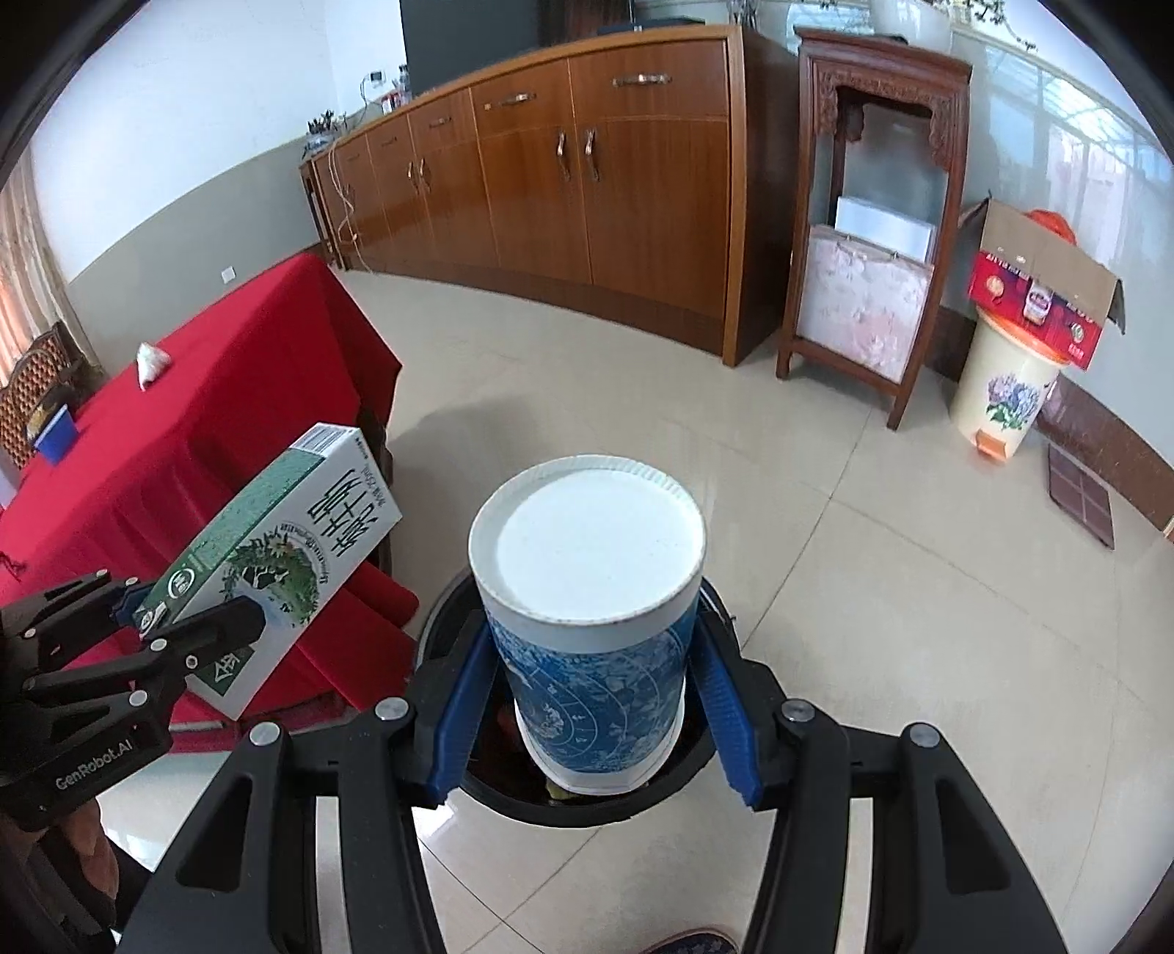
the blue paper cup @ (588, 551) width (real): 46 millimeters
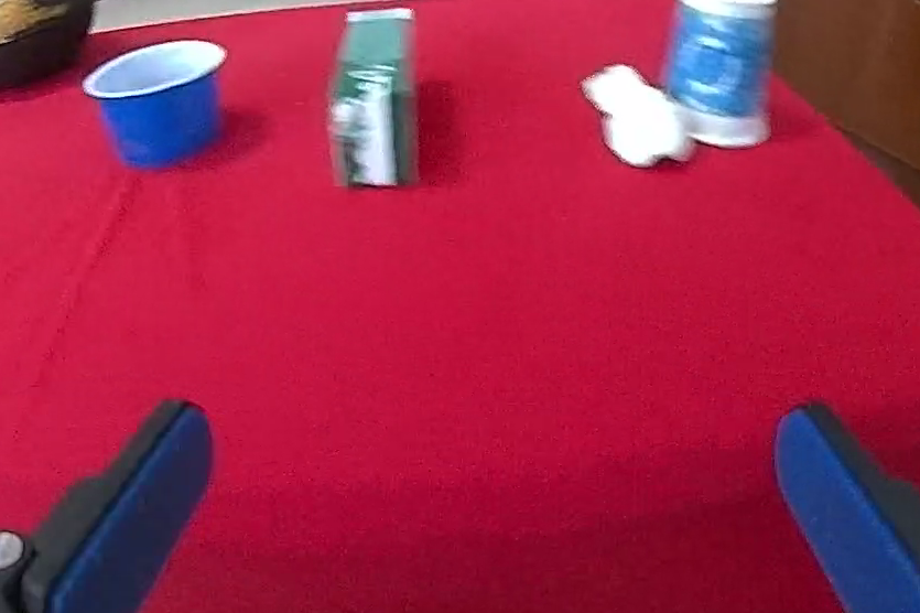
the cardboard box @ (375, 61) width (real): 41 millimeters
